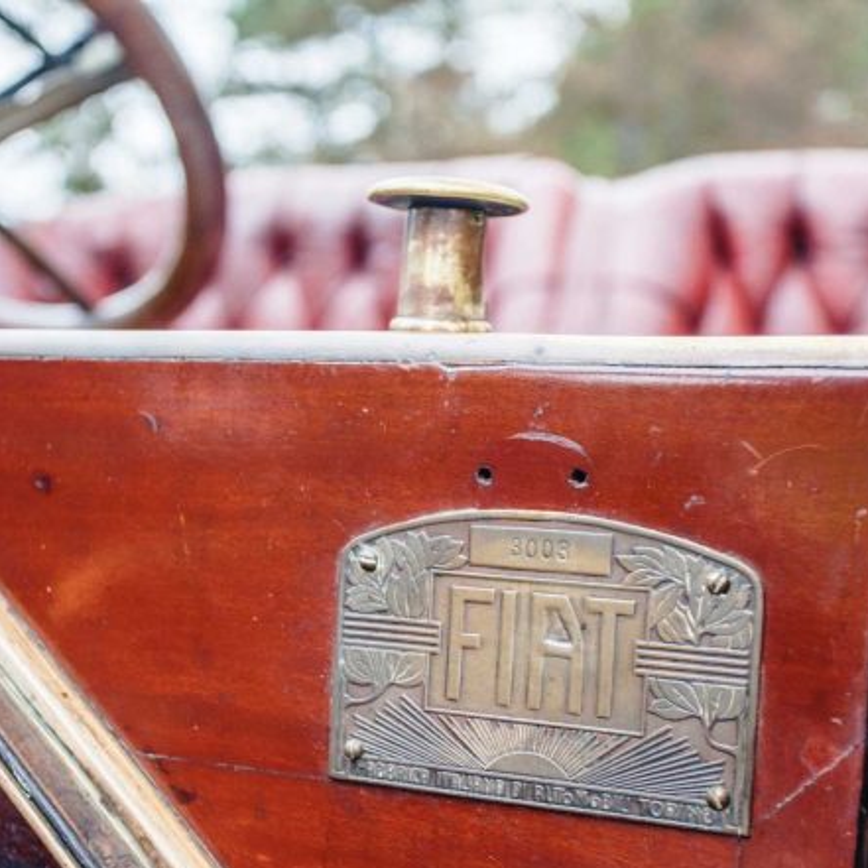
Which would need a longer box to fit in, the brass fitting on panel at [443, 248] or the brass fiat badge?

The brass fiat badge.

